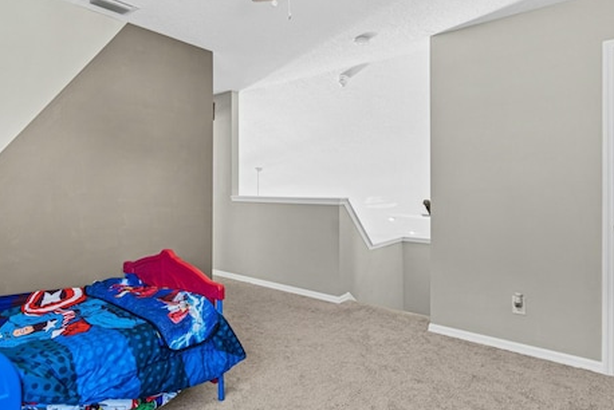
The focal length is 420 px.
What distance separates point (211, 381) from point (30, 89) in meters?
2.07

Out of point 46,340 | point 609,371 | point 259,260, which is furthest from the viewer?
point 259,260

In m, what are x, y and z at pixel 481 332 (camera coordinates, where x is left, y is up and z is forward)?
(-1.26, -0.92, 3.09)

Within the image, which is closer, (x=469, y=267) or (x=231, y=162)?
(x=469, y=267)

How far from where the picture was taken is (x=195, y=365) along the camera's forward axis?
6.65ft

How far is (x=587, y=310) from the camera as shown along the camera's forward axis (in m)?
2.68

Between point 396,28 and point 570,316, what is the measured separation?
2.31 m

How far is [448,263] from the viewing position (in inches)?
127

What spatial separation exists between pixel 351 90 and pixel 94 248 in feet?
10.7

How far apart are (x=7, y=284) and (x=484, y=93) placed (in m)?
3.35

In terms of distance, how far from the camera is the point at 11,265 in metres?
2.51

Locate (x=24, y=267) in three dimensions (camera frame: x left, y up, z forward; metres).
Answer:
(1.74, -0.38, 2.57)

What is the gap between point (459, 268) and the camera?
318 centimetres

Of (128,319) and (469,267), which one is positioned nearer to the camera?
(128,319)

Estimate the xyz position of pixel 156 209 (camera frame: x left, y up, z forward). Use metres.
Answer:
(1.18, -0.03, 3.27)

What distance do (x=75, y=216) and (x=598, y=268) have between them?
3.36m

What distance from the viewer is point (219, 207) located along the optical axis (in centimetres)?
523

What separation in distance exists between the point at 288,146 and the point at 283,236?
4.68ft

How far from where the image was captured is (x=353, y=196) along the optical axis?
513 cm

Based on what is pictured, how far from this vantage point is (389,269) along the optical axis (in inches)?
194

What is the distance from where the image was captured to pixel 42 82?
2596 millimetres

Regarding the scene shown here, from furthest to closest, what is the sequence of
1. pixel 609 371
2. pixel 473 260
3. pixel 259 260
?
pixel 259 260 > pixel 473 260 > pixel 609 371
